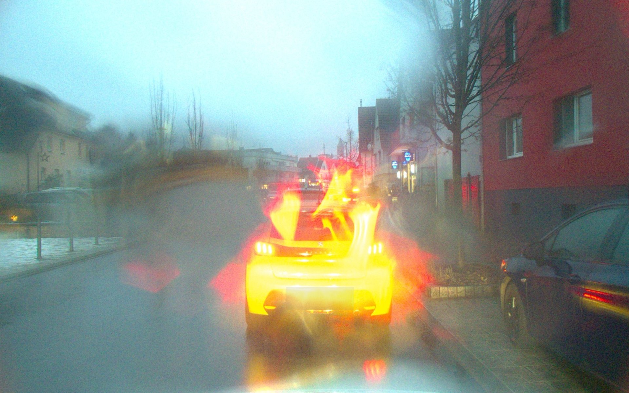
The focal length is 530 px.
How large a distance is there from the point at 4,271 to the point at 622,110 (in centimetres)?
1216

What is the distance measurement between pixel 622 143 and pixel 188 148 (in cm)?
2400

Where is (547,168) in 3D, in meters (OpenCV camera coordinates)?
(5.73, -0.61, 13.31)

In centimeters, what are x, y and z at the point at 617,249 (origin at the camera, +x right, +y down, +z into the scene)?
(204, 37, 364)

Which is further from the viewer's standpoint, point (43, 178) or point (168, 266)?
point (43, 178)

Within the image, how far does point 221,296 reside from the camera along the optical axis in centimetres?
803

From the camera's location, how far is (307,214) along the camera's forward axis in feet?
19.8

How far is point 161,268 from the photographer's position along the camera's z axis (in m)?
10.6

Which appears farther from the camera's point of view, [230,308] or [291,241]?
[230,308]

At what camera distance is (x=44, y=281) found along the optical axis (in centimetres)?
906

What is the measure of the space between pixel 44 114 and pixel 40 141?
27.7ft

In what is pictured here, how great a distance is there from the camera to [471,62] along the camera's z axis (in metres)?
8.60

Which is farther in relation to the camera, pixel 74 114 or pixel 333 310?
pixel 74 114

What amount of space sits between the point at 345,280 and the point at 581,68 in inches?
346

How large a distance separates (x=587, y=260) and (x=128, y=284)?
7.25 m

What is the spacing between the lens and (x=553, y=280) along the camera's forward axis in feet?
14.4

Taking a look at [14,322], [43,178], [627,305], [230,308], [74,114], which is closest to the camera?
[627,305]

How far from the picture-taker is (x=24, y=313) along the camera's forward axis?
6877 mm

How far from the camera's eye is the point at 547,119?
1327 centimetres

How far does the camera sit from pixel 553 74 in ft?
42.2

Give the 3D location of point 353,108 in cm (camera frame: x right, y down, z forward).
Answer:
(38, -89, 581)

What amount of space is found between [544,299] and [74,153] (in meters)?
51.6

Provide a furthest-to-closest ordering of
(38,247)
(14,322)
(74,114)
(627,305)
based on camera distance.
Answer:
(74,114), (38,247), (14,322), (627,305)
